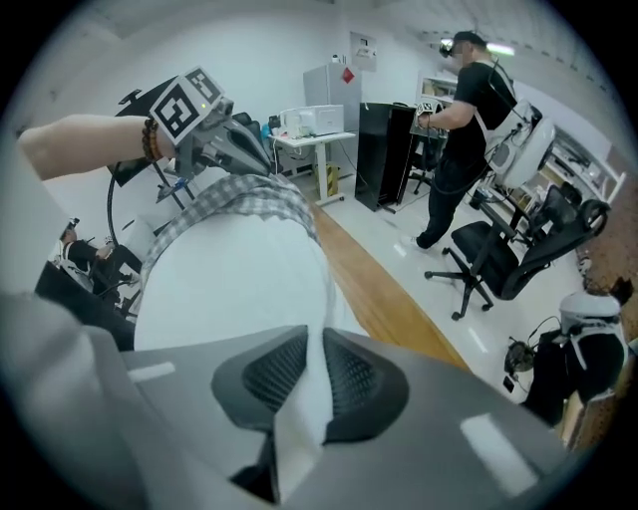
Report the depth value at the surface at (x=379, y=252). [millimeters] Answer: 1228 mm.
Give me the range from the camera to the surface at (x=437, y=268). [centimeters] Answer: Roughly 105 cm.
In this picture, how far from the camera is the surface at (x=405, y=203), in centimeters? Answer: The depth is 163 cm.
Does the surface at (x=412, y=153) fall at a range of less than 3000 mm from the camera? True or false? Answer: true
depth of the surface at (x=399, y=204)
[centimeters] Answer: The camera is 162 cm from the surface at (x=399, y=204).
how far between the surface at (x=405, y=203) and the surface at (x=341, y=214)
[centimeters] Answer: My estimate is 81 cm.
